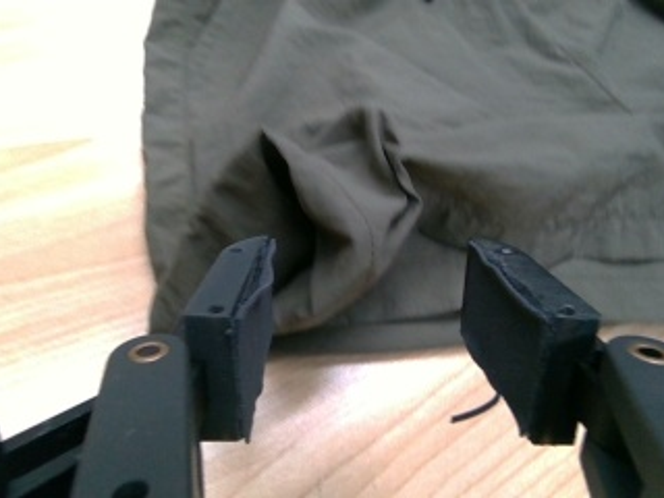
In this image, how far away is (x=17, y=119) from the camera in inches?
7.44

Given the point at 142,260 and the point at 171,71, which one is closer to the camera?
the point at 142,260

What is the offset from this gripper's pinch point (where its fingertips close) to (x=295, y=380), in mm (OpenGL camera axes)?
(-22, -38, -44)

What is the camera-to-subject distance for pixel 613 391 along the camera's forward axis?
6.5 cm

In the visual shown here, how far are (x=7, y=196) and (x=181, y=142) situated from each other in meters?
0.069

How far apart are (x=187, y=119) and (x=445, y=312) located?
14.0 cm

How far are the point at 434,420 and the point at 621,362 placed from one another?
10.3cm

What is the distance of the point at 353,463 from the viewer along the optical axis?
147 mm

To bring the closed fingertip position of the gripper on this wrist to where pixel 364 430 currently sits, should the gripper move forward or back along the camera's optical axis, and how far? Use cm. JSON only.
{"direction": "forward", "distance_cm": 3.9}

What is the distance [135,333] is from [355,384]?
0.078 metres

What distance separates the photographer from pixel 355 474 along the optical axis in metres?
0.145

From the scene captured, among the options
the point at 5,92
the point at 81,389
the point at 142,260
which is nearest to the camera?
the point at 81,389

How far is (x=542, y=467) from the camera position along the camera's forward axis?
0.158m

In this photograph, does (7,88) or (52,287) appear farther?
(7,88)

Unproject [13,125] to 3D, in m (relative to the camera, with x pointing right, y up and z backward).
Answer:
(-0.134, 0.052, -0.187)

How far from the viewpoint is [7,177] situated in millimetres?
174

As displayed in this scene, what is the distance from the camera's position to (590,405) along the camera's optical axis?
0.071m

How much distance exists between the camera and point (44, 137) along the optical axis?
18.7 cm

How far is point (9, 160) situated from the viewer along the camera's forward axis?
0.583 ft

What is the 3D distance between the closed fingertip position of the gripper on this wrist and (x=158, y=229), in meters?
0.097

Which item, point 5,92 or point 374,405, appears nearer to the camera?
point 374,405

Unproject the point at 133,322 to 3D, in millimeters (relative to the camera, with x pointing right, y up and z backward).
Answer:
(-69, -26, -155)

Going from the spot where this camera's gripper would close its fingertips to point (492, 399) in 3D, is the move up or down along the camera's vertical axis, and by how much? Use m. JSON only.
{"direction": "down", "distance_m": 0.048}

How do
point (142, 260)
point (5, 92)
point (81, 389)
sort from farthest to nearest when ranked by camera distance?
point (5, 92)
point (142, 260)
point (81, 389)

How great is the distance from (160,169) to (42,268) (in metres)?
0.058

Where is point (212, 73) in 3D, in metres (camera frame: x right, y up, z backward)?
(-0.058, 0.086, -0.219)

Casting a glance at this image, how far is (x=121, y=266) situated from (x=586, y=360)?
151 millimetres
